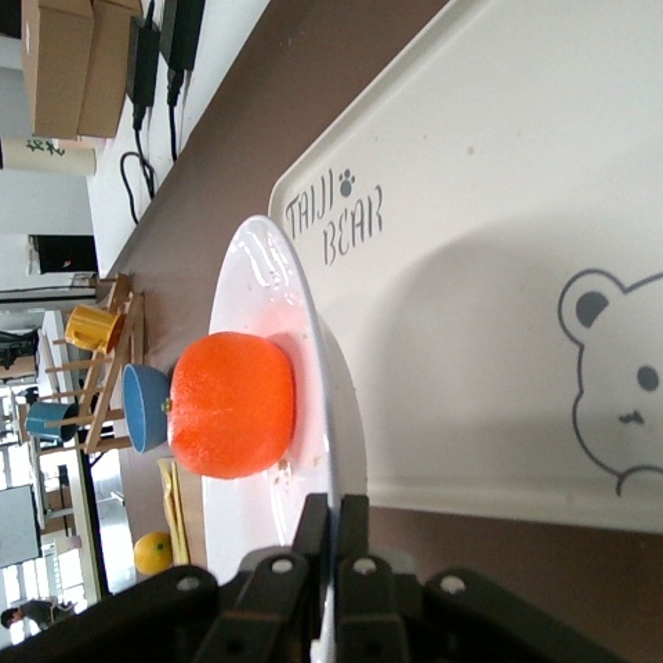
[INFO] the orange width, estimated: 57 mm.
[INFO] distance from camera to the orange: 228 mm.
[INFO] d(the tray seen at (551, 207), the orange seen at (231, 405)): 168 mm.
